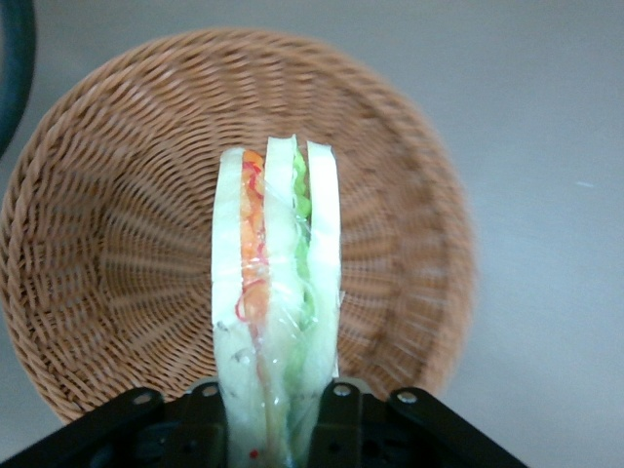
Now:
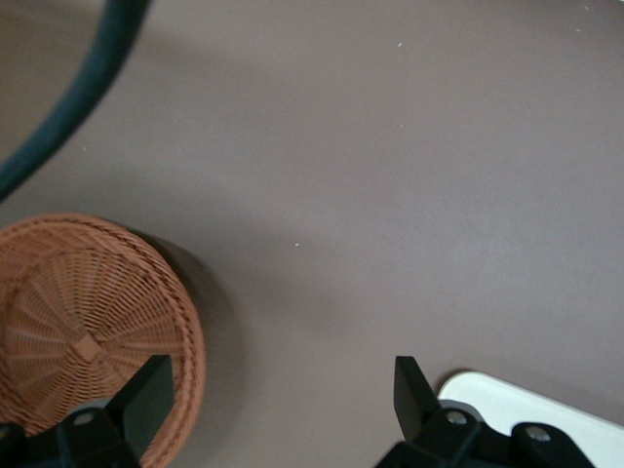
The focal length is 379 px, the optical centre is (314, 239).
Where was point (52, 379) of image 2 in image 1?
[167, 301]
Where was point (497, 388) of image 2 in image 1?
out of view
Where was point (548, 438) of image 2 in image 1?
on the gripper
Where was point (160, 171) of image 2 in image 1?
[411, 18]
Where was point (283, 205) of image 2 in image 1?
[582, 121]
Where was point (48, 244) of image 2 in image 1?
[224, 83]
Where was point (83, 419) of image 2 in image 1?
on the gripper
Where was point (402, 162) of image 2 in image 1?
out of view
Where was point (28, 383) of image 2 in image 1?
[128, 299]
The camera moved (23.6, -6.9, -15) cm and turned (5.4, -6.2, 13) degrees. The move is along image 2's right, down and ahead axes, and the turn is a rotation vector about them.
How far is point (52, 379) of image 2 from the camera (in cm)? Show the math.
Same point in image 1: (167, 301)
Lens distortion: small
With the camera's turn undone = (167, 301) rotated by (-5.4, 6.2, -13) degrees = (231, 362)
Shift in x = 231 - 52 = 179 px
Pixels from centre = 231 - 314 = -83 px
Depth = (focal length × move right - pixels from centre × move ahead) / shift = (379 × 23.6 - (-83) × (-15)) / 179 = (8944.4 - 1245) / 179 = 7699.4 / 179 = 43.0 cm
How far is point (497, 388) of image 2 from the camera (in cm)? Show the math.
Same point in image 1: out of view, so can't triangulate
Depth ≈ 39.2 cm
